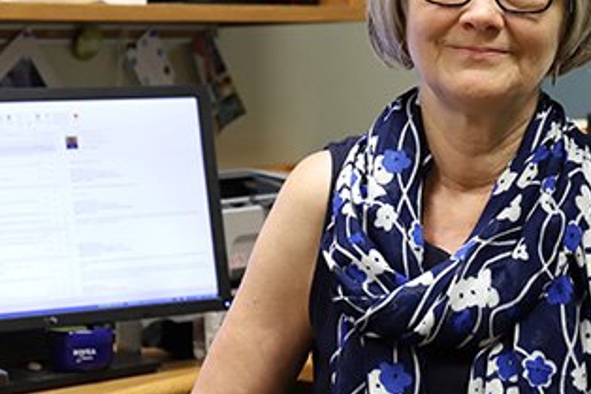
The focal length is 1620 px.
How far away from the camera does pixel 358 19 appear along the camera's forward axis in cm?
283

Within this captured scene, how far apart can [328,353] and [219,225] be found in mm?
738

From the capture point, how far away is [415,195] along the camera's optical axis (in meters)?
1.77

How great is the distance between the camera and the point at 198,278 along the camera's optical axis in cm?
246

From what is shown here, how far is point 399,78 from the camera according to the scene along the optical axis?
3512mm

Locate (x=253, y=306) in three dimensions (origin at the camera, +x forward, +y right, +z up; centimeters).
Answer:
(180, -5, -12)

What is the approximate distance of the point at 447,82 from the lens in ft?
5.64

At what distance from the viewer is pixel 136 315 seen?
240cm

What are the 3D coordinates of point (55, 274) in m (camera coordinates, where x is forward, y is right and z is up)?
(2.36, -0.35, -0.11)

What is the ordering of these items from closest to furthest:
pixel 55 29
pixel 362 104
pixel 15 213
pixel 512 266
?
pixel 512 266, pixel 15 213, pixel 55 29, pixel 362 104

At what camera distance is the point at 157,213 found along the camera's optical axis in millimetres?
2448

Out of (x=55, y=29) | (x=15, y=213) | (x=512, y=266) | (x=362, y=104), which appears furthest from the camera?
(x=362, y=104)

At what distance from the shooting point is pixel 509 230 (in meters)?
1.70

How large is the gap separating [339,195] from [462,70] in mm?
196

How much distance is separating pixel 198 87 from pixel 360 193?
781mm

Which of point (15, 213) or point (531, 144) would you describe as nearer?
point (531, 144)

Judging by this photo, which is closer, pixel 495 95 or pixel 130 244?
pixel 495 95

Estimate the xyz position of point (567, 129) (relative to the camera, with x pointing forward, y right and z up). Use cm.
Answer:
(177, 30, 7)

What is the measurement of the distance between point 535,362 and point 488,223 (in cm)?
16

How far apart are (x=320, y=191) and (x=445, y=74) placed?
0.20 m

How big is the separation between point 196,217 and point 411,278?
2.69 ft

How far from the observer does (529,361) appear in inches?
65.2

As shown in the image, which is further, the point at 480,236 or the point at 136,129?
the point at 136,129
